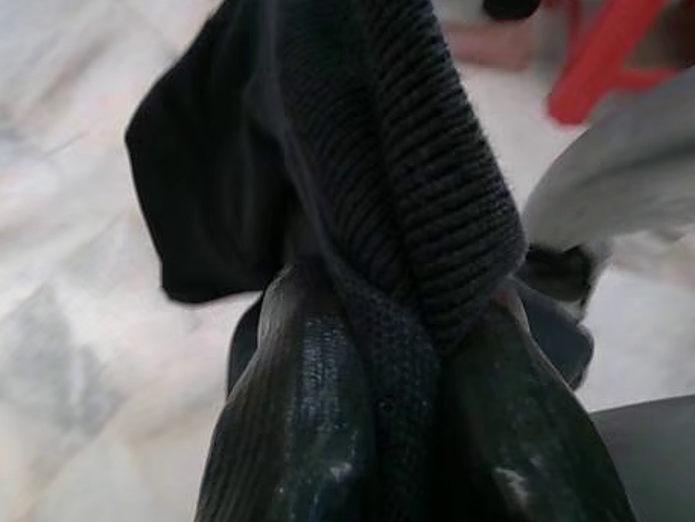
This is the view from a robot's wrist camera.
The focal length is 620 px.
Q1. Is the spot at pixel (x=577, y=58) nearer to the camera than the spot at pixel (x=580, y=227), or the other way round?
A1. Pretty sure it's the spot at pixel (x=580, y=227).

Q2. Is the spot at pixel (x=574, y=218) nearer to the camera than the spot at pixel (x=145, y=434), or the other way round?
A2. Pretty sure it's the spot at pixel (x=574, y=218).

Q3. Is the spot at pixel (x=694, y=370) nearer to the camera than the spot at pixel (x=469, y=186), or the other way round?
A3. Pretty sure it's the spot at pixel (x=469, y=186).

